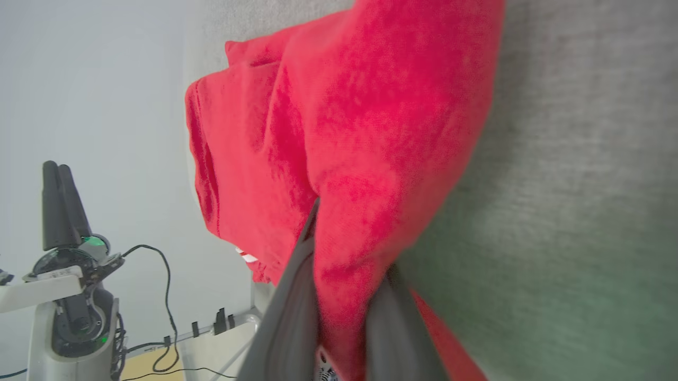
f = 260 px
What's the front-to-back distance from point (437, 260) to point (52, 276), relative to the camera? Round it.
=> That's about 4 inches.
Work out how far point (483, 180) is from the camera's viewpoint. Round it.
=> Around 3 inches.
Could you estimate how far point (474, 267) is from the camera? Round it.
=> The camera is 4 inches from point (474, 267).
